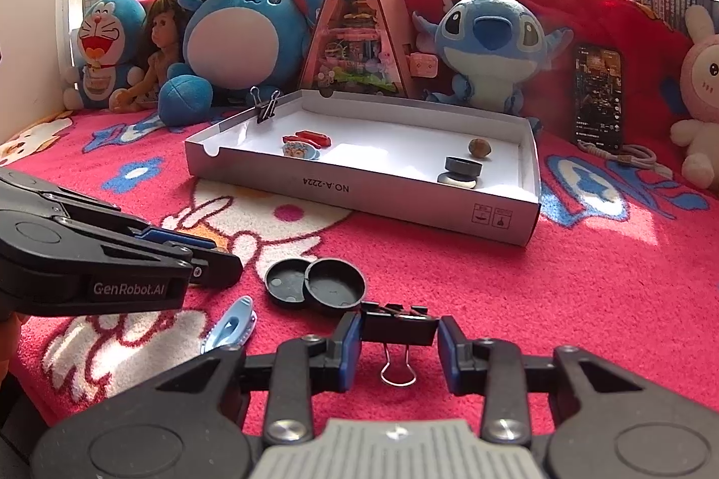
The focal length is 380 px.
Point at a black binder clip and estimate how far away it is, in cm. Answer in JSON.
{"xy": [264, 107], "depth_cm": 39.8}
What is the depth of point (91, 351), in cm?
14.3
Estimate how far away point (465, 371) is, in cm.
9.3
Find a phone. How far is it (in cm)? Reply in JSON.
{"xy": [598, 66], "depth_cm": 46.3}
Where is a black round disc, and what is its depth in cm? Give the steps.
Position in the image: (286, 275)
Endpoints: (264, 280), (303, 284)
Size in the image = √((303 − 264)² + (284 − 280)²) = 39 px
Real size ≈ 2.2 cm
Depth = focal length × real size / size in the image = 380 × 2.2 / 39 = 21.4 cm
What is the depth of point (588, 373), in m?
0.076
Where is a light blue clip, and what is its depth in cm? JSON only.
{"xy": [233, 330], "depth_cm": 16.7}
